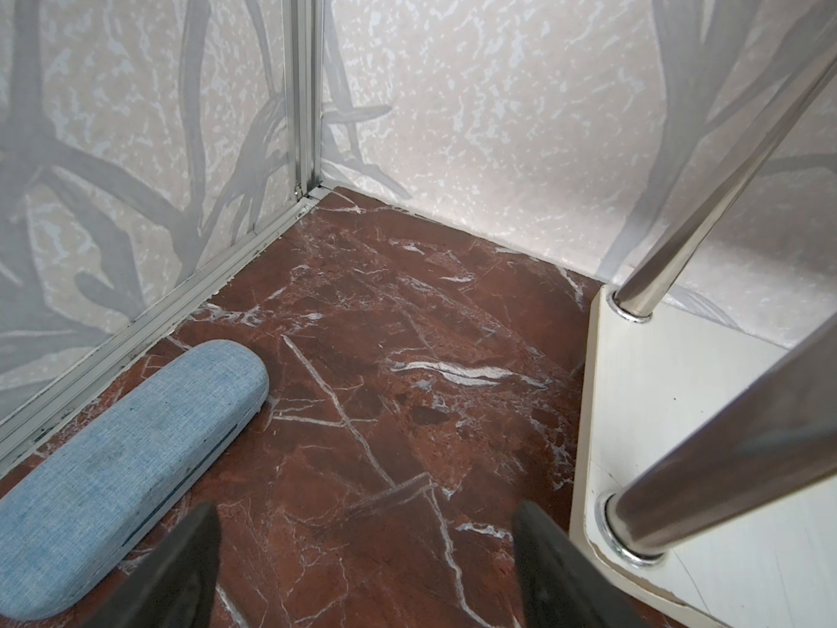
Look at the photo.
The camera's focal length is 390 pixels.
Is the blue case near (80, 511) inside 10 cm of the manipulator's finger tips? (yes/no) No
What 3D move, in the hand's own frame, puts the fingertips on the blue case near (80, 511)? 13.7 cm left, 7.8 cm down, 6.4 cm forward
